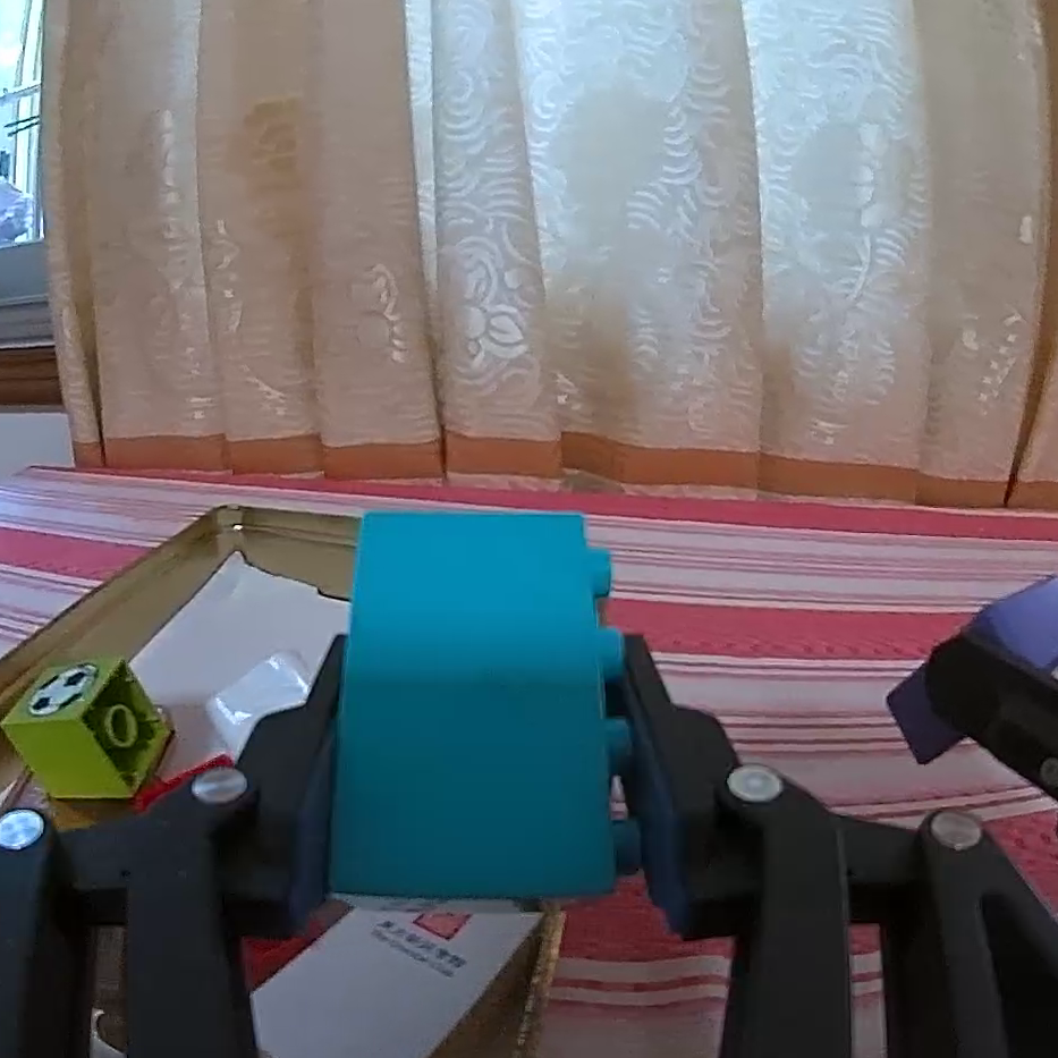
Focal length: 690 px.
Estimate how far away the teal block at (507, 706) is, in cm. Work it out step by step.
Real span: about 3.8 cm
Edges: (341, 701), (604, 709)
Span in pixels = sqrt((604 - 341)^2 + (709 - 701)^2) = 263 px
Distance = focal length * real span / span in pixels = 690 * 3.8 / 263 = 10.0 cm
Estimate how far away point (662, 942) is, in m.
0.166
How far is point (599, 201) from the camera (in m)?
0.473
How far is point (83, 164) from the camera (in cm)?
45.5
